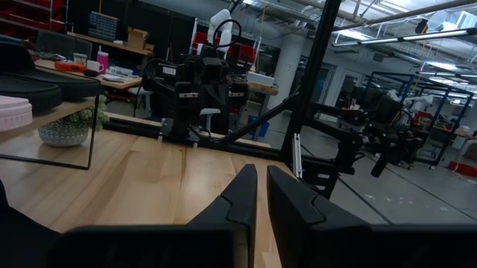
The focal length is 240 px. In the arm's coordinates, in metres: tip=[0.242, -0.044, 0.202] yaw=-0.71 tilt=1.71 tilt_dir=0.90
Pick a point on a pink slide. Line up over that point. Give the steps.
Pink slide: pixel (16, 106)
Spot straight below the gripper: below the picture
Offset right in the picture ≈ -0.218 m
Offset up in the picture ≈ 0.119 m
Picture right, in the arm's axes = (cos(yaw), sin(yaw)) = (cos(-0.71), sin(-0.71)) = (0.758, -0.652)
Picture up, in the arm's axes = (-sin(yaw), cos(yaw)) = (0.652, 0.758)
Move = offset right * picture right + offset up * picture up = -0.218 * (0.758, -0.652) + 0.119 * (0.652, 0.758) = (-0.088, 0.232) m
Target = tip + move = (0.242, -0.044) + (-0.088, 0.232) = (0.154, 0.188) m
Length of the move = sqrt((-0.088)^2 + 0.232^2) = 0.248 m
Lined up before moving (within 0.02 m)? 0.248 >= 0.02, so no
